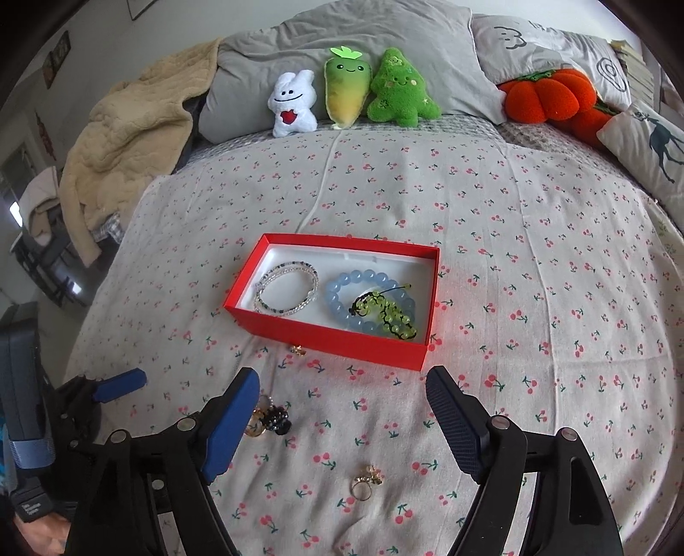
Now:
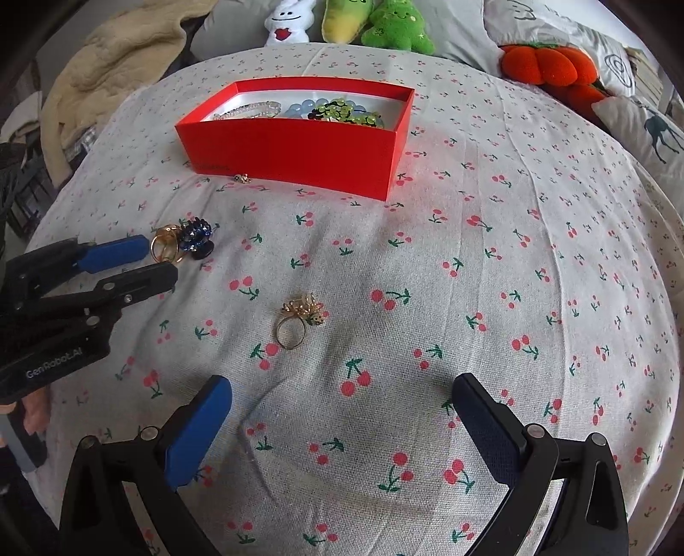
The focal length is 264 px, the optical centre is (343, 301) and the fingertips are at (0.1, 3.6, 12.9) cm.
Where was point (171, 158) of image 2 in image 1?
[220, 310]
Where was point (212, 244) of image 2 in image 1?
[290, 423]
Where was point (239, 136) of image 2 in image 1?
[291, 329]
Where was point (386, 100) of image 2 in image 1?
[414, 261]
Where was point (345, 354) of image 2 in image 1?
[396, 501]
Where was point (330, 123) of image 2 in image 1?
[372, 339]
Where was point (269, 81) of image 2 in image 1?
[298, 236]
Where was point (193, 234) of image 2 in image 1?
[274, 420]
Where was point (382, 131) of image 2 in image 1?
[416, 342]
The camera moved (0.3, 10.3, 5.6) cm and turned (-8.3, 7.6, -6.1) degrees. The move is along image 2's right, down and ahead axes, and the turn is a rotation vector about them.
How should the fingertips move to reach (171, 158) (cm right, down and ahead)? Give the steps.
In image 1: (220, 310)
Lens distortion: too large to triangulate
Estimated depth ≈ 20.1 cm
Right of the camera ≈ -17.9 cm
Down from the camera ≈ -14.9 cm
From the fingertips = (right, down, depth) - fingertips = (-17.9, -14.9, 20.1) - (0.1, 3.6, 12.9) = (-18.0, -18.5, 7.2) cm
Is that point where the fingertips would close? no
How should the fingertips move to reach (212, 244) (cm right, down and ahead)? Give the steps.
In image 1: (290, 423)
Lens distortion: too large to triangulate
Estimated depth ≈ 15.0 cm
Right of the camera ≈ -8.3 cm
Down from the camera ≈ -3.6 cm
From the fingertips = (right, down, depth) - fingertips = (-8.3, -3.6, 15.0) - (0.1, 3.6, 12.9) = (-8.4, -7.2, 2.1) cm
Is that point where the fingertips would close? no
